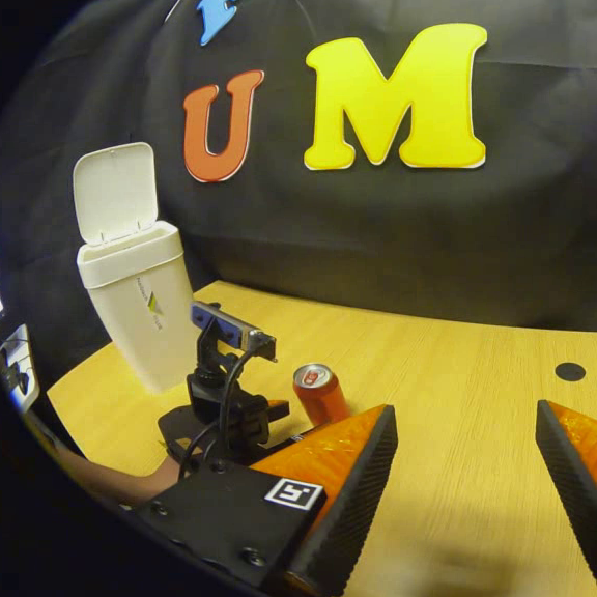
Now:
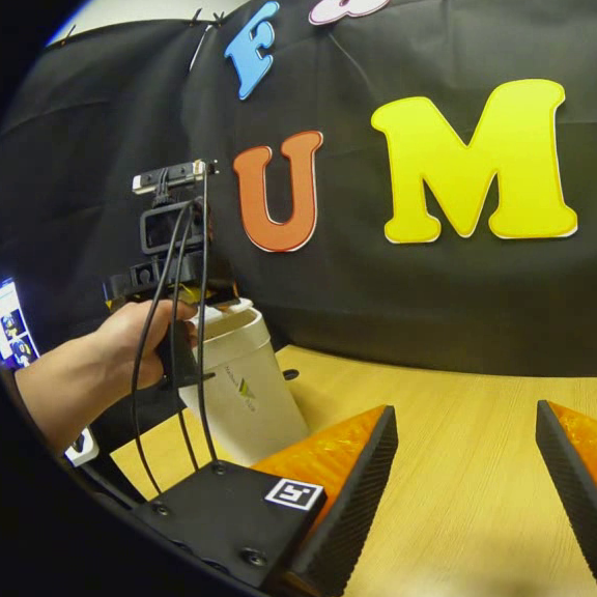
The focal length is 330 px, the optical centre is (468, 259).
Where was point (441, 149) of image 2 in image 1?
[363, 83]
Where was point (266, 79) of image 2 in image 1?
[227, 27]
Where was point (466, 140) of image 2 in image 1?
[388, 75]
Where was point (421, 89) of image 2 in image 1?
[355, 32]
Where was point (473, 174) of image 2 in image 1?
[389, 105]
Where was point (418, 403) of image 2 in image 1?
[325, 338]
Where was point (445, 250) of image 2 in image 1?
[358, 178]
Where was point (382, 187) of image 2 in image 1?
[308, 118]
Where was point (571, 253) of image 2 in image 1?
[479, 187]
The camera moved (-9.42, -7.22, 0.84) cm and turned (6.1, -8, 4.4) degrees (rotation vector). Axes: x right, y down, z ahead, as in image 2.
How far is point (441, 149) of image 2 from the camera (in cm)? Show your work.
Same point in image 1: (363, 83)
Lens distortion: too large to triangulate
Estimated depth ≈ 56.1 cm
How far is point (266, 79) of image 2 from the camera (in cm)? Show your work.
Same point in image 1: (227, 27)
Lens distortion: too large to triangulate
Estimated depth ≈ 60.4 cm
